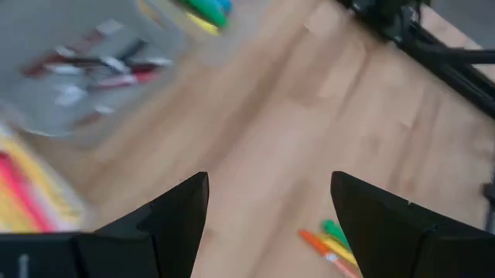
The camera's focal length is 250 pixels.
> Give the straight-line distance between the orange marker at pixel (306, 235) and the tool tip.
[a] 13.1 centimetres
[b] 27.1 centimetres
[b]
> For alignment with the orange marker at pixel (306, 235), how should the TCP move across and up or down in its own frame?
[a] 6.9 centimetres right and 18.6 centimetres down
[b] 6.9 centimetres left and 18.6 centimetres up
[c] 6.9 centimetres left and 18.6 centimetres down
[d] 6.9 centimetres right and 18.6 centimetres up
[a]
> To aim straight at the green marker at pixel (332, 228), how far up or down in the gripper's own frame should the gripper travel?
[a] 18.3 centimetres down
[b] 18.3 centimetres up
[a]
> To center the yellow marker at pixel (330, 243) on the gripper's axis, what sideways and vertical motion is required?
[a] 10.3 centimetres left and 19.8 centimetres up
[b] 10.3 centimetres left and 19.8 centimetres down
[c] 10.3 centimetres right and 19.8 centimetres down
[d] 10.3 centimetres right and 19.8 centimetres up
[c]
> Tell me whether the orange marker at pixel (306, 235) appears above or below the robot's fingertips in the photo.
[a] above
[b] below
[b]
